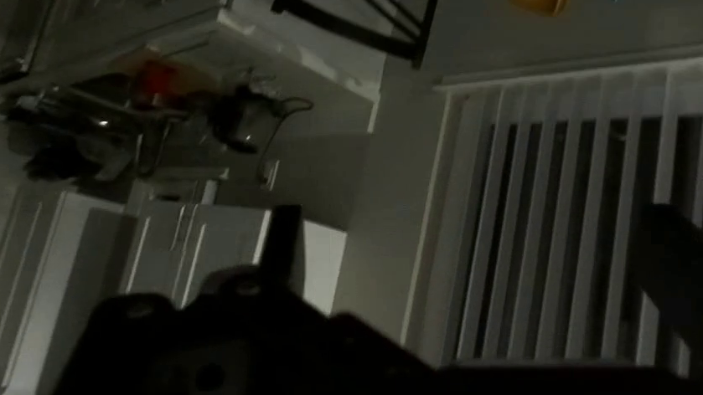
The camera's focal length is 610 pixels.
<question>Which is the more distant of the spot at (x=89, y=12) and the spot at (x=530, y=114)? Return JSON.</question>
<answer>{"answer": "spot at (x=89, y=12)"}</answer>
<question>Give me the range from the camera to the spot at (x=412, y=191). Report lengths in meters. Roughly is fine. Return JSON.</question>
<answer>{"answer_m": 2.0}</answer>
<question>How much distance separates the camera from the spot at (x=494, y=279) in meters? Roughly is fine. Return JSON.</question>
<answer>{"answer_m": 1.7}</answer>
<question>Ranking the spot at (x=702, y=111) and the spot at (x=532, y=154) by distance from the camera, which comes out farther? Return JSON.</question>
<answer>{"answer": "spot at (x=532, y=154)"}</answer>
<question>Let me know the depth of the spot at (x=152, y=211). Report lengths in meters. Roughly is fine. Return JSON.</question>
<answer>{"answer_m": 2.6}</answer>
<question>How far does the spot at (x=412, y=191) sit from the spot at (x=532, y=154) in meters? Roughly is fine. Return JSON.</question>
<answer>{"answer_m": 0.4}</answer>
